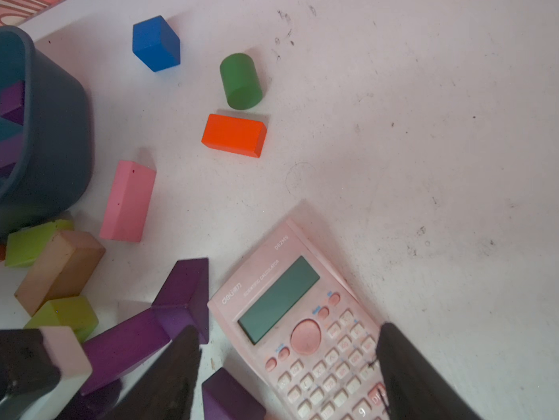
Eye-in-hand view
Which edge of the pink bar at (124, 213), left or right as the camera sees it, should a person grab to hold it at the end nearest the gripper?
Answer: Right
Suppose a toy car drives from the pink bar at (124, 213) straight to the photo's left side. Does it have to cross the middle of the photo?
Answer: No
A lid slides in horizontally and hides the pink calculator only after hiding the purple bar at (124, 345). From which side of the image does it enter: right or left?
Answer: Left
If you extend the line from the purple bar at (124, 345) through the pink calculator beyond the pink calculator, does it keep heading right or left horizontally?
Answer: Right
